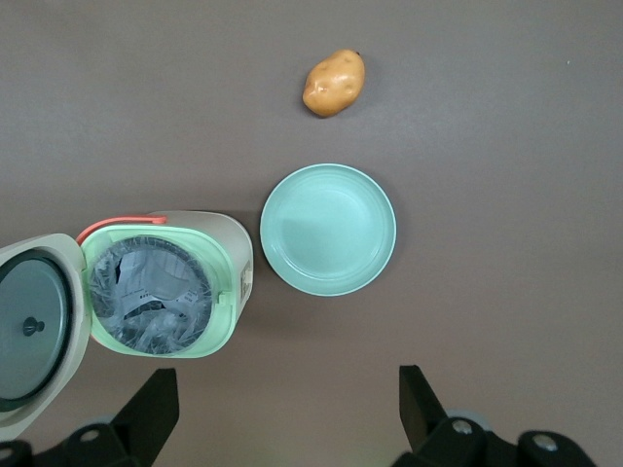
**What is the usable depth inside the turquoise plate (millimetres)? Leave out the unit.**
16

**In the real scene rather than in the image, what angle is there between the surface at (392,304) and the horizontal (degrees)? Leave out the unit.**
0

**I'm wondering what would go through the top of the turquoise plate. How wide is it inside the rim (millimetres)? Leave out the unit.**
187

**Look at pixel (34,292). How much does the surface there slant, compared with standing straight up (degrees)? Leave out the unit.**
3

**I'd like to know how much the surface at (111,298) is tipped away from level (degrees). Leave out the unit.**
1

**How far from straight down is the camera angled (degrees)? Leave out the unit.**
12

